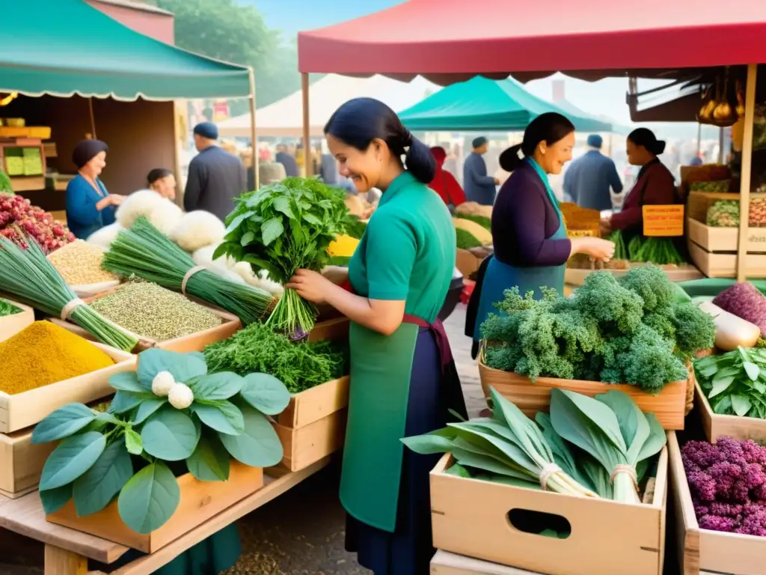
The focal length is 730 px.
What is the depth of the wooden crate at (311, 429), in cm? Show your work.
Endpoints: (347, 376), (289, 470)
Real size ≈ 31.8 cm
Size in the image = √((347 − 289)² + (470 − 376)²) = 110 px
Distance from the camera = focal length × real size / size in the image = 730 × 31.8 / 110 = 211.0 cm
